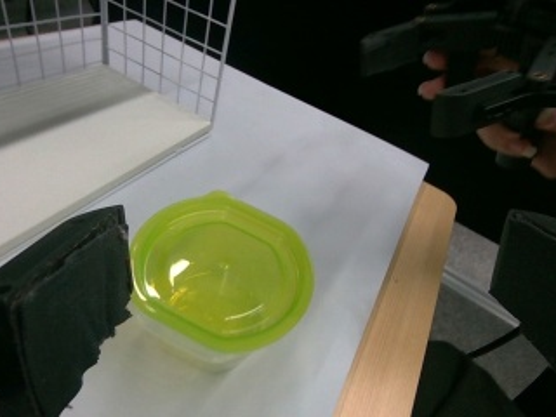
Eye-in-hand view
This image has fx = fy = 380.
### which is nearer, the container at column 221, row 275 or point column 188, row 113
container at column 221, row 275

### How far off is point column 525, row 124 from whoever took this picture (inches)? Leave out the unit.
9

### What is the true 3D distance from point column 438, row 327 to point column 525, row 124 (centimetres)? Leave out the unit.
110

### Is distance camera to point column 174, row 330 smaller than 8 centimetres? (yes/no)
no

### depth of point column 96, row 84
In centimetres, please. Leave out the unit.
40

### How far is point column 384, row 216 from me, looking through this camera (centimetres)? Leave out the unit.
39

